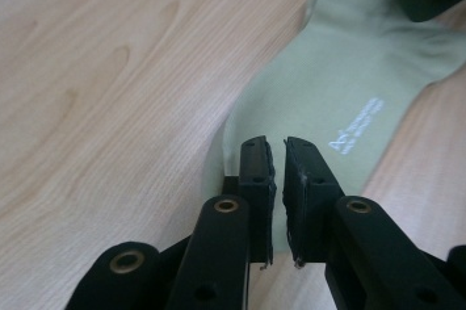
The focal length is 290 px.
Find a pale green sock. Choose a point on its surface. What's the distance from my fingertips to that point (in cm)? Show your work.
Where the fingertips would meet: at (273, 171), depth ≈ 11.4 cm
Pale green sock: at (331, 95), depth ≈ 16.4 cm
Forward = object depth − fingertip depth = 16.4 − 11.4 = 5.0 cm
Right of the fingertips ≈ 3.8 cm
Down from the fingertips ≈ -4.1 cm
Total distance = √(forward² + right² + down²) = √(5.0² + 3.8² + (-4.1)²) = 7.5 cm
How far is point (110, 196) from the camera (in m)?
0.141
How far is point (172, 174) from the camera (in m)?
0.146
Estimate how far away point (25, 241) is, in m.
0.131
